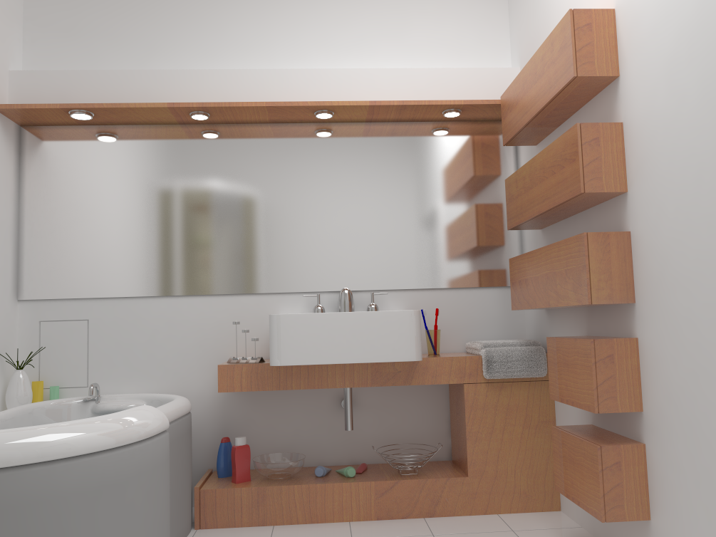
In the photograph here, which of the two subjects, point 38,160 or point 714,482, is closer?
point 714,482

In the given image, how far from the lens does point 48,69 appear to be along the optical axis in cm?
326

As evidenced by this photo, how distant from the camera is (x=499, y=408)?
9.45ft

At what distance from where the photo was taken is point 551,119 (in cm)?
266

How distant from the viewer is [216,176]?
128 inches

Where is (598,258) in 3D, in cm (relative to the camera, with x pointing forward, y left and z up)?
(214, -82, 3)

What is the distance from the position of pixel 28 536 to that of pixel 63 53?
265cm

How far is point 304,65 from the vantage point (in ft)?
11.0

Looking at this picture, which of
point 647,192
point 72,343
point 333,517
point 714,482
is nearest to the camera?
point 714,482

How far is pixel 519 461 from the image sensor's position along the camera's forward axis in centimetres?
286

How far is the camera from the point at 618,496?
2068 mm

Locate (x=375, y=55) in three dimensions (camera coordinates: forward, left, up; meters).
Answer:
(3.37, -0.09, 1.13)

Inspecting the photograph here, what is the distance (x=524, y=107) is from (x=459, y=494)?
173 cm

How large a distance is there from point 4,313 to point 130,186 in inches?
33.3

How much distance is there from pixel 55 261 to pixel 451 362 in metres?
2.01

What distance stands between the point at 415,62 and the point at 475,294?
1.28m

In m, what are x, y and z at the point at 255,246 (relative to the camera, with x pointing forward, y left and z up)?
(3.23, 0.52, 0.11)

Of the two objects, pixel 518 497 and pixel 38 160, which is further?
pixel 38 160

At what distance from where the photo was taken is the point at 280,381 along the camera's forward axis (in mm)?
2834

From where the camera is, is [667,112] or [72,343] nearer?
[667,112]

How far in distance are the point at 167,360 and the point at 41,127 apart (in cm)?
135

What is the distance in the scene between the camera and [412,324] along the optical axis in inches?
106

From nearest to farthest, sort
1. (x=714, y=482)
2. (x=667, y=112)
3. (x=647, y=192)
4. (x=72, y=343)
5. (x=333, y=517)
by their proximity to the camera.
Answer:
(x=714, y=482) → (x=667, y=112) → (x=647, y=192) → (x=333, y=517) → (x=72, y=343)
